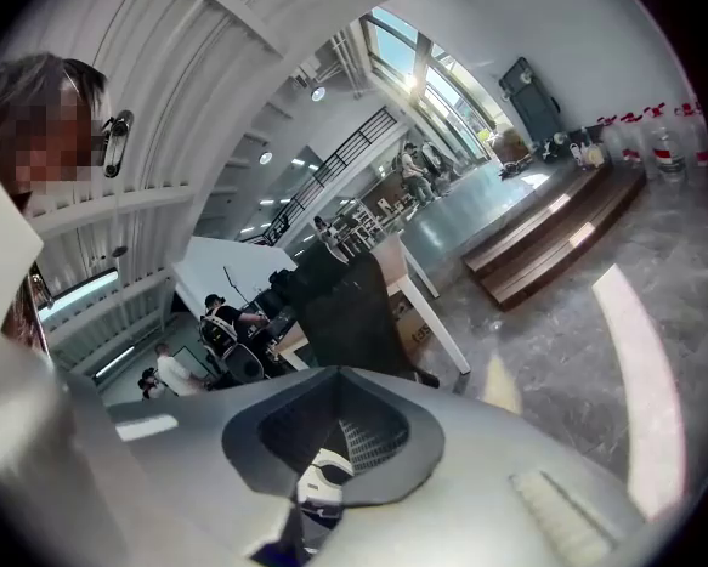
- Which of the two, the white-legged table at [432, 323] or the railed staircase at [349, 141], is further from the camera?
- The railed staircase.
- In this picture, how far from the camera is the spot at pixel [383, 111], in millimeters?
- 5442mm.
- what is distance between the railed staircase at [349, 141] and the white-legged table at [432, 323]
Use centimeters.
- 797cm.
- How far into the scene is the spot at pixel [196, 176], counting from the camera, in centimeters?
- 164cm.
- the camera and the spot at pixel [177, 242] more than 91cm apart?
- Yep.
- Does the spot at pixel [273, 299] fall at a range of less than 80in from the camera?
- Nope.
